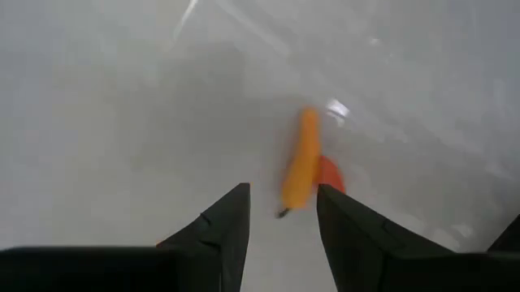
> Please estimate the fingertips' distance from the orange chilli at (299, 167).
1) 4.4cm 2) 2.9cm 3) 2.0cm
1)
